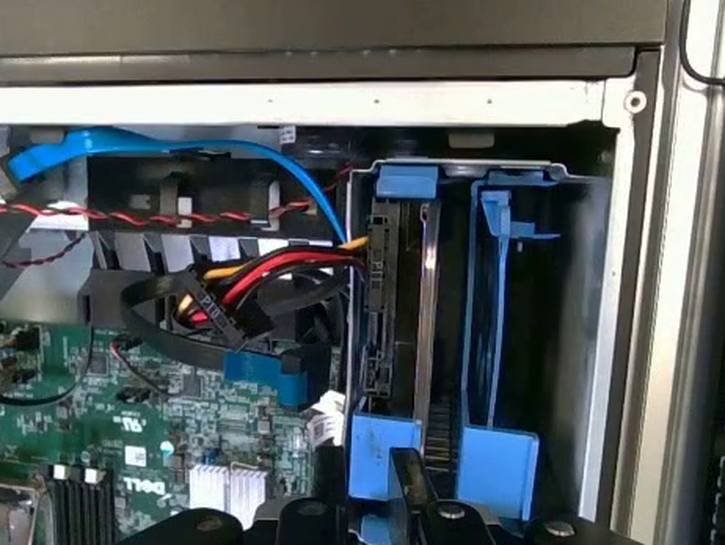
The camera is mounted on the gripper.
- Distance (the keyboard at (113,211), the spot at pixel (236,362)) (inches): Not in view
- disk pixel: (391,308)
